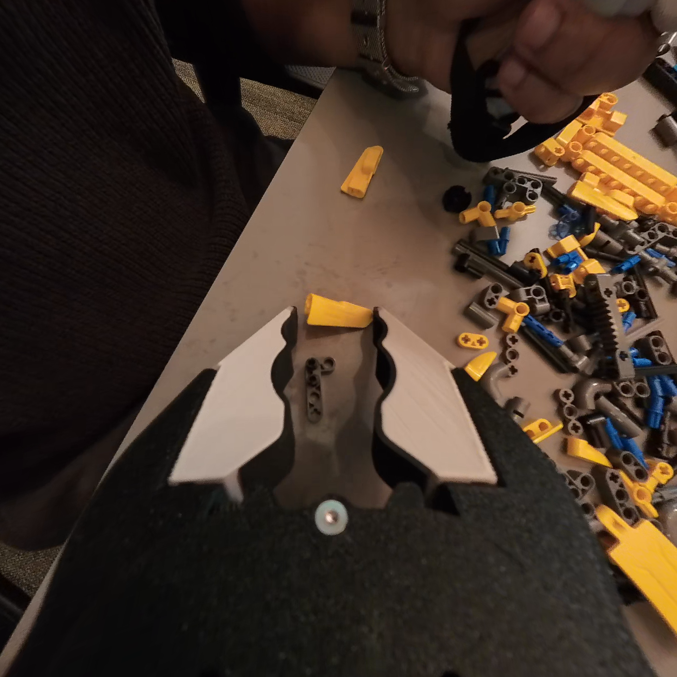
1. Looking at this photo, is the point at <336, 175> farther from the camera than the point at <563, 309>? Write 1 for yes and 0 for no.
1
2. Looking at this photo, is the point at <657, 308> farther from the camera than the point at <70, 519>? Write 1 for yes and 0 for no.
0
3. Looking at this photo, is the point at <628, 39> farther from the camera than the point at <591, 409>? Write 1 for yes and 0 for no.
0
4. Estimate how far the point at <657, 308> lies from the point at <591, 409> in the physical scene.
Approx. 7.7 cm
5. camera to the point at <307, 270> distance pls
Approx. 16.1 cm
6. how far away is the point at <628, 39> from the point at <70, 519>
Approx. 41.3 cm
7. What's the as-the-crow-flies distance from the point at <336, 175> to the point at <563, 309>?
Approx. 14.8 cm
